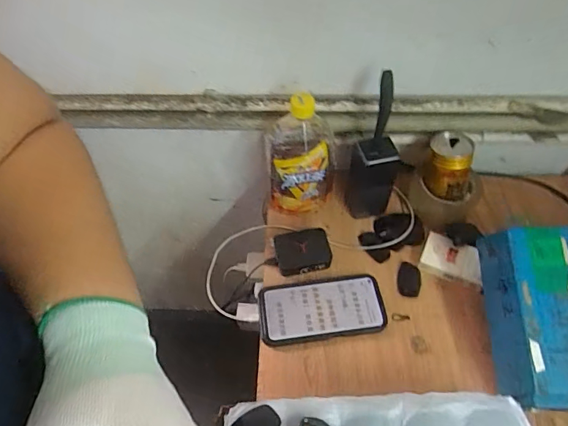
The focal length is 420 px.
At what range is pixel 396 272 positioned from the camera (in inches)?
24.09

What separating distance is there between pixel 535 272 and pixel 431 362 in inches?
6.76

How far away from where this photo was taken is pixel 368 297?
1.886 feet

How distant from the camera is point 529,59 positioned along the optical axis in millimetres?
597

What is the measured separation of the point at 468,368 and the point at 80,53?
66.2cm

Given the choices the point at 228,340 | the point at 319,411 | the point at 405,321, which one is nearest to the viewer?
the point at 319,411

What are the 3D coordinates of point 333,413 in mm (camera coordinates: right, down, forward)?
(47, 191, 403)

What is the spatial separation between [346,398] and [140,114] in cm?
46.9

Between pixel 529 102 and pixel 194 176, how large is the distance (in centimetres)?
55.2

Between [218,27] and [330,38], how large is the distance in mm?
134

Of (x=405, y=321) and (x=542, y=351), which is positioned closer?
(x=542, y=351)

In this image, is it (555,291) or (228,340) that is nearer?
(555,291)

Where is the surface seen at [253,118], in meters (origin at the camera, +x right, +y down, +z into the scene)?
(-0.044, -0.137, 0.614)

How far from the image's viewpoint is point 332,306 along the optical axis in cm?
56.6

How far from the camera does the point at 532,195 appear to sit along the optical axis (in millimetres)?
685

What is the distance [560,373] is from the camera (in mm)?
434

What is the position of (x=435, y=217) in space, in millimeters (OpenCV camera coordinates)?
(237, 7, 663)

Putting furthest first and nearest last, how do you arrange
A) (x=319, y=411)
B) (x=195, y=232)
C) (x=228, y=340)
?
(x=195, y=232) > (x=228, y=340) > (x=319, y=411)

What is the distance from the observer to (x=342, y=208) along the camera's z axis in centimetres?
65.5

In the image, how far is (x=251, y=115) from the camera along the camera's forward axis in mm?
615

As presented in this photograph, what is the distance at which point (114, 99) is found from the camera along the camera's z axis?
60.3 centimetres

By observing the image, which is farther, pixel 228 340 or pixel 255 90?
pixel 228 340

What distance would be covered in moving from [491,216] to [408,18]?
0.333m
